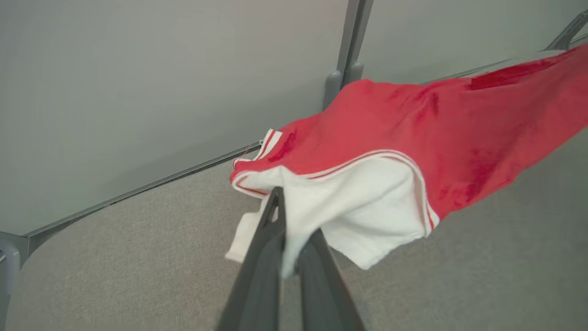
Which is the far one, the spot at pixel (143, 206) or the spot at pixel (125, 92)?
spot at pixel (125, 92)
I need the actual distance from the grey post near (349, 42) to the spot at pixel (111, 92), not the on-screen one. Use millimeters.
466
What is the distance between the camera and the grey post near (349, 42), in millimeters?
491
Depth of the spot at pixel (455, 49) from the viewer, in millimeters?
652
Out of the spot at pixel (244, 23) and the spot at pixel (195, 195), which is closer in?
spot at pixel (195, 195)
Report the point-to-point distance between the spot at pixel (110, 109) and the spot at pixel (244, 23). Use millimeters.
276
